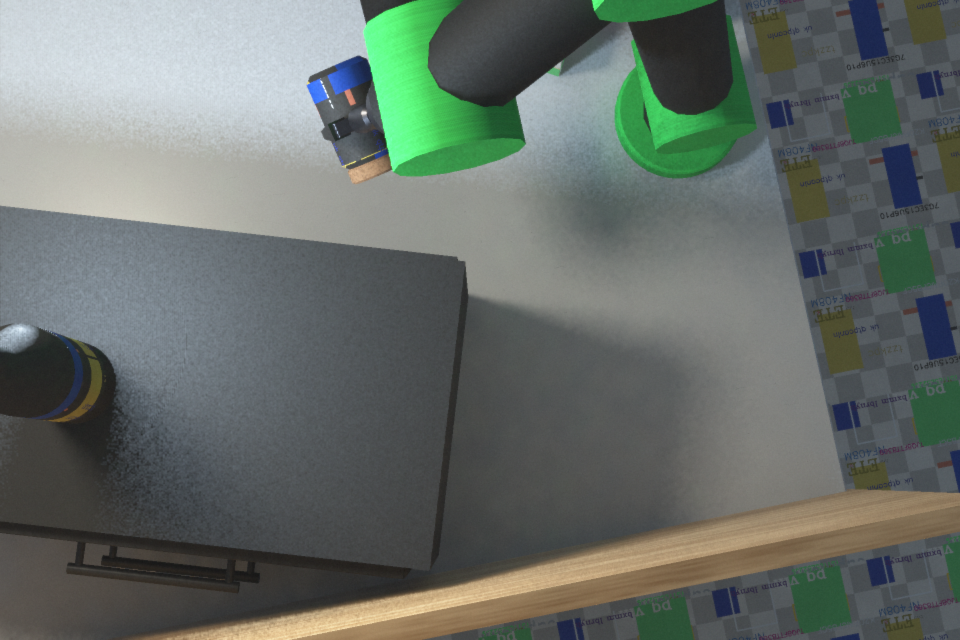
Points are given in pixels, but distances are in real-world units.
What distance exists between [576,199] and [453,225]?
0.14 m

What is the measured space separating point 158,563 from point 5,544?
8.04 inches

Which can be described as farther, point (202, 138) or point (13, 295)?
point (202, 138)

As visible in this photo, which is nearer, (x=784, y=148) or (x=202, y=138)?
(x=202, y=138)

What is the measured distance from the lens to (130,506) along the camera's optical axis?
1484 mm

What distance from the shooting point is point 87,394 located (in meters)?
1.40

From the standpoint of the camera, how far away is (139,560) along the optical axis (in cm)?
169.4

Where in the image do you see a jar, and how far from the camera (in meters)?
[337,104], 1.473 meters

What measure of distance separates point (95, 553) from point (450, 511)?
0.39m

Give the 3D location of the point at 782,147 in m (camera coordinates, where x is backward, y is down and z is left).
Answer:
(-2.589, -0.277, -0.487)

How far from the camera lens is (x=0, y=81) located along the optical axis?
1.83 metres

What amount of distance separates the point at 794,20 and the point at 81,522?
62.11 inches

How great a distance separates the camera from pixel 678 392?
1.79 metres

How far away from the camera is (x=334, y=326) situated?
4.918 ft

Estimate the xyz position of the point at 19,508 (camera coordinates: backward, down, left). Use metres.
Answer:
(-1.484, 0.174, 0.425)

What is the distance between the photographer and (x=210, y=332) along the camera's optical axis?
149.9cm

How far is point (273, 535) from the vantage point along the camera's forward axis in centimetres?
148.1

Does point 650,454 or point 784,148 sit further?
point 784,148
